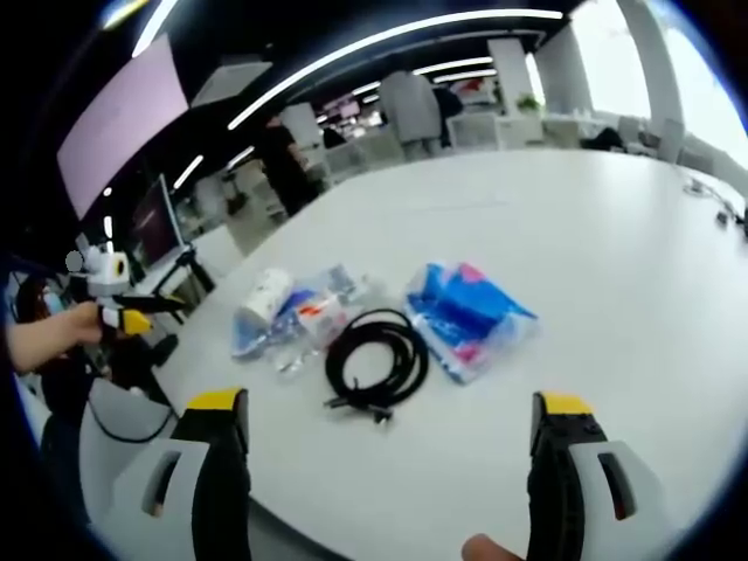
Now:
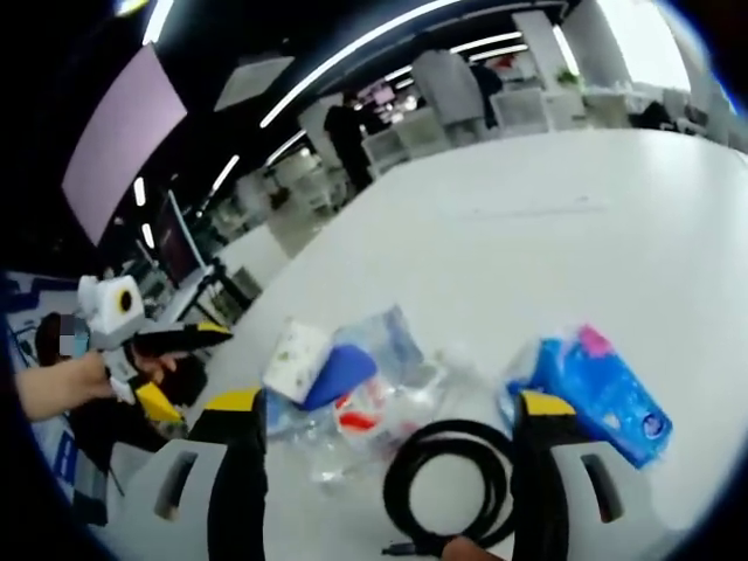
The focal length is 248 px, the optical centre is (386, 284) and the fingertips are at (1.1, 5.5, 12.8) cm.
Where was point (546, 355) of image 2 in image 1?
[431, 275]
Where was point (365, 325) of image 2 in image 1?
[316, 277]
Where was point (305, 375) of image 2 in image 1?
[274, 302]
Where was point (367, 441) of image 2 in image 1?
[315, 324]
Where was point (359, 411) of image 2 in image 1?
[311, 305]
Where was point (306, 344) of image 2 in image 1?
[276, 280]
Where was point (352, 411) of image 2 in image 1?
[307, 305]
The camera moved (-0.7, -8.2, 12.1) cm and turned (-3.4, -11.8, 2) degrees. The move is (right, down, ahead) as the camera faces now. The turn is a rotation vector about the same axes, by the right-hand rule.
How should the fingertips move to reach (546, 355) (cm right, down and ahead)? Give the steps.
Same point in image 1: (431, 275)
Lens distortion: too large to triangulate
Depth ≈ 14.5 cm
Right of the camera ≈ 11.4 cm
Down from the camera ≈ 5.1 cm
Offset = (right, down, depth) - fingertips = (11.4, 5.1, 14.5) - (1.1, 5.5, 12.8) = (10.3, -0.4, 1.7) cm
Is that point where the fingertips would close? no
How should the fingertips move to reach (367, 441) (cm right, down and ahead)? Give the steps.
Same point in image 1: (315, 324)
Lens distortion: too large to triangulate
Depth ≈ 15.1 cm
Right of the camera ≈ -1.3 cm
Down from the camera ≈ 11.1 cm
Offset = (right, down, depth) - fingertips = (-1.3, 11.1, 15.1) - (1.1, 5.5, 12.8) = (-2.4, 5.6, 2.3) cm
Is that point where the fingertips would close? no
